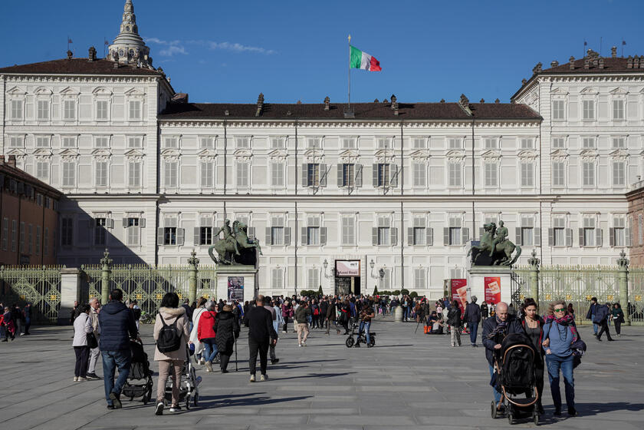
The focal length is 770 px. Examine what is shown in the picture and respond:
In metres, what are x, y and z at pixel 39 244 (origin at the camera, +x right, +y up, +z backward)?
(-20.13, -2.10, -54.66)

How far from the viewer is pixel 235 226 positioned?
36406 millimetres

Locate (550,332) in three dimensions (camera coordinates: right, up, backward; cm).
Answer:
(345, -177, -1158)

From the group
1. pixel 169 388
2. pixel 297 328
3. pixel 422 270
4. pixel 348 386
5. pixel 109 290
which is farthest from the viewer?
pixel 422 270

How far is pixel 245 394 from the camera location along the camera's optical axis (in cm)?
1342

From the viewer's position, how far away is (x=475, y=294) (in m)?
36.3

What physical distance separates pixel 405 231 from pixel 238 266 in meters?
26.2

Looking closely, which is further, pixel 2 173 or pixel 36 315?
pixel 2 173

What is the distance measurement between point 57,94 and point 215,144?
1275 centimetres

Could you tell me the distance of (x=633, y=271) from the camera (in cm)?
3722

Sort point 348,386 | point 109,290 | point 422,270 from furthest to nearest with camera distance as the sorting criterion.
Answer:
point 422,270, point 109,290, point 348,386

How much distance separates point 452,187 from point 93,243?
28.3m

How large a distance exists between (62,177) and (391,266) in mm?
26538

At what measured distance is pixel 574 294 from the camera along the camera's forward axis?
126 ft

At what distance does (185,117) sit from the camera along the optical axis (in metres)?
60.0

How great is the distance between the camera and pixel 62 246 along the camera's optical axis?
59031 mm

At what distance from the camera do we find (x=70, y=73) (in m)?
59.3

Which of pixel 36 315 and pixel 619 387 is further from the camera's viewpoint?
pixel 36 315

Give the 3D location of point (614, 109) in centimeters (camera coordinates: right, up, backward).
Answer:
(2287, 824, -5997)

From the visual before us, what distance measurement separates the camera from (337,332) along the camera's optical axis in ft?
111

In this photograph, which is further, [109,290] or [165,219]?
[165,219]

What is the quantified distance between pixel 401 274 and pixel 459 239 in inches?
212

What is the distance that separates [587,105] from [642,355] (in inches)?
1652
